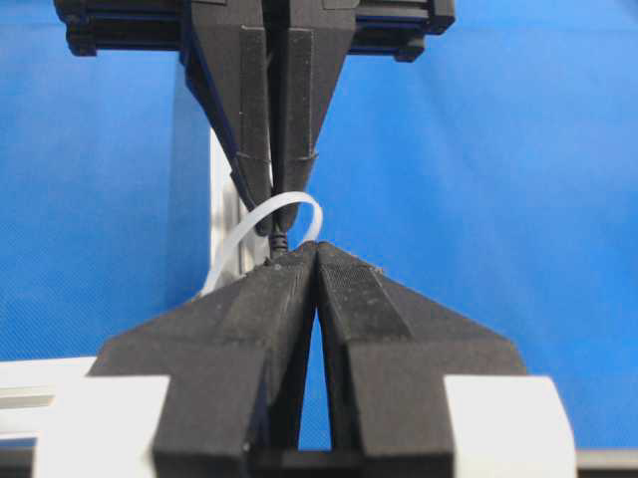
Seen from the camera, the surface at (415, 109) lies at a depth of 372 millimetres.
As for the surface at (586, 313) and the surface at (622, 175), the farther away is the surface at (622, 175).
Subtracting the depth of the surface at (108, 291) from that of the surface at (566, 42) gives 145 millimetres.
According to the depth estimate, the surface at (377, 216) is 319 millimetres from the camera.
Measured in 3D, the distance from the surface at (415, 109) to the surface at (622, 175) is 121 millimetres.
